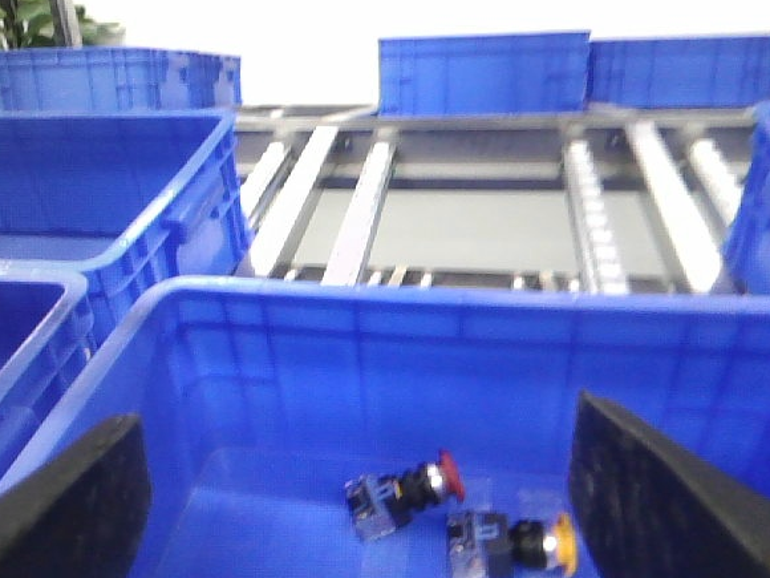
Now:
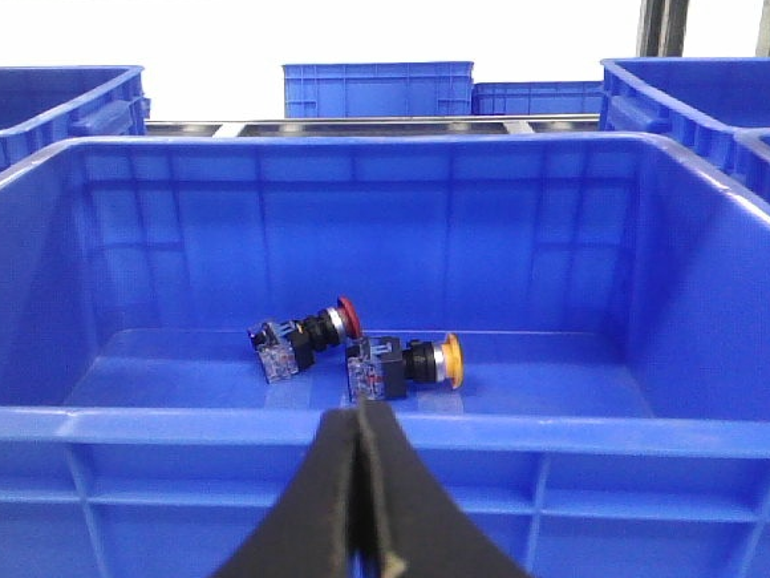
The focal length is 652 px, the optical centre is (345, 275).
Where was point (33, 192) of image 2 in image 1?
[128, 368]
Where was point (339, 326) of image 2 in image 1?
[439, 486]
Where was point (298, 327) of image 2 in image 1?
[395, 489]
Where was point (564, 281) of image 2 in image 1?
[700, 443]
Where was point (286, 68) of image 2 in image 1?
[382, 43]
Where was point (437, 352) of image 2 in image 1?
[548, 538]
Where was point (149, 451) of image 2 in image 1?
out of view
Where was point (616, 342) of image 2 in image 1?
hidden
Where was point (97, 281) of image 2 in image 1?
[193, 413]
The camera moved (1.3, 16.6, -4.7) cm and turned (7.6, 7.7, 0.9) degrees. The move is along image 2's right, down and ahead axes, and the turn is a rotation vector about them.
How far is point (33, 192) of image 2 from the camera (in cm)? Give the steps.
Match in image 1: (128, 368)
Lens distortion: small
Without the rotation = (128, 368) rotated by (-7.6, -7.7, -0.9) degrees = (19, 471)
Parallax in y = 471 - 192 = 279 px
Pixels from centre = 471 - 275 = 196 px
Depth = (focal length * move down - pixels from centre * move ahead) / parallax = (652 * 16.6 - 196 * (-4.7)) / 279 = (10823.2 - (-921.2)) / 279 = 11744.4 / 279 = 42.1 cm
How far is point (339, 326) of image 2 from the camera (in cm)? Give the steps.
Match in image 1: (439, 486)
Lens distortion: small
Without the rotation = (439, 486) rotated by (-7.6, -7.7, -0.9) degrees = (357, 583)
Parallax in y = 583 - 326 = 257 px
Pixels from centre = 583 - 275 = 308 px
Depth = (focal length * move down - pixels from centre * move ahead) / parallax = (652 * 16.6 - 308 * (-4.7)) / 257 = (10823.2 - (-1447.6)) / 257 = 12270.8 / 257 = 47.7 cm
